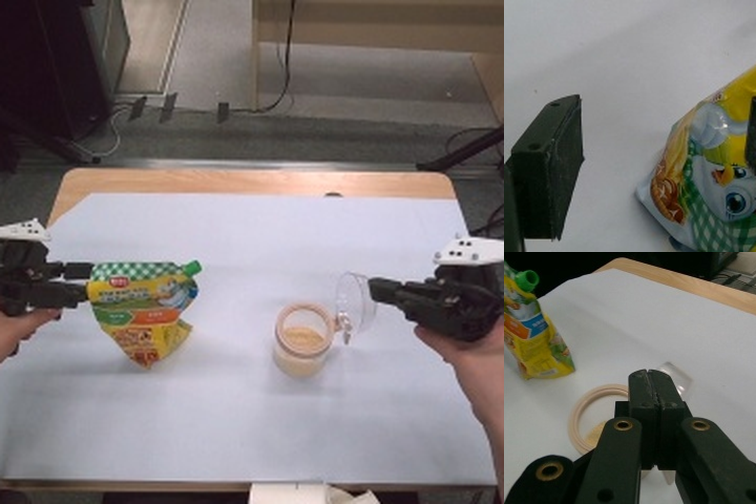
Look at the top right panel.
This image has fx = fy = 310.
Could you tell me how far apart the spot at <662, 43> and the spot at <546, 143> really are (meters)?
Just about 0.239 meters.
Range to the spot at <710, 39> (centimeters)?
Around 31.8 centimeters.
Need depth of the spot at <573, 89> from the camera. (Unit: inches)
Maybe 9.6 inches.
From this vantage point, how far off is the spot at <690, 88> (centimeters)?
Maybe 28.0 centimeters.
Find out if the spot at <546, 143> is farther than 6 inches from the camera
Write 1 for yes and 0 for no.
0
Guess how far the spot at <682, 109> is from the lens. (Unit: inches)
10.4 inches, roughly.
